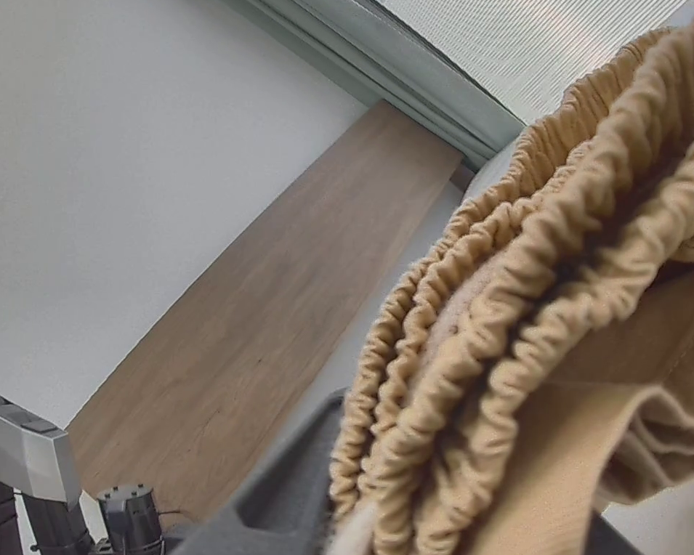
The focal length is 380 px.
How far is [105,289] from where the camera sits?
92.8 centimetres

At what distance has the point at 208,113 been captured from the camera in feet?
3.810

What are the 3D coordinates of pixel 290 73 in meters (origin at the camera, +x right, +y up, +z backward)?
(-0.238, 0.766, -1.309)

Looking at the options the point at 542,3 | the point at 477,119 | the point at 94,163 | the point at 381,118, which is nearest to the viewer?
the point at 542,3

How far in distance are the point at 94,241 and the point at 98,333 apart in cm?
24.8

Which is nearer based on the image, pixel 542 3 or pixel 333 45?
pixel 542 3

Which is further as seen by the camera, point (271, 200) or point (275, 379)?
point (271, 200)

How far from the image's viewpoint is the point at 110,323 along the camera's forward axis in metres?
0.910

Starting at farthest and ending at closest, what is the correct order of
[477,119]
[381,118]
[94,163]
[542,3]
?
[381,118] → [477,119] → [94,163] → [542,3]

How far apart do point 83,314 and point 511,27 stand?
1.465 metres

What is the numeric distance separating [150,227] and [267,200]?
13.86 inches

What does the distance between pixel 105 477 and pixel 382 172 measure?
114.1 centimetres

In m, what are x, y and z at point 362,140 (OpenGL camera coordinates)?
(0.048, 0.463, -1.228)

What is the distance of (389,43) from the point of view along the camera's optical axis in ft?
3.546

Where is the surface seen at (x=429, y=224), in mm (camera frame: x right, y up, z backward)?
(271, 169, -1210)

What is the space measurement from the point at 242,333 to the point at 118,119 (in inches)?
30.89

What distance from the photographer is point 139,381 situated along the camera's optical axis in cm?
86.2

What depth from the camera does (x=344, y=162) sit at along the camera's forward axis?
1184mm

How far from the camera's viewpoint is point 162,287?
980 mm

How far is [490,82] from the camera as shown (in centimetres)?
111.0

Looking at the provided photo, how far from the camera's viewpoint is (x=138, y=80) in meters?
1.105

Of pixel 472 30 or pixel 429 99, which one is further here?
pixel 429 99

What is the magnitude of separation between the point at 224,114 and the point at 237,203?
1.109 feet
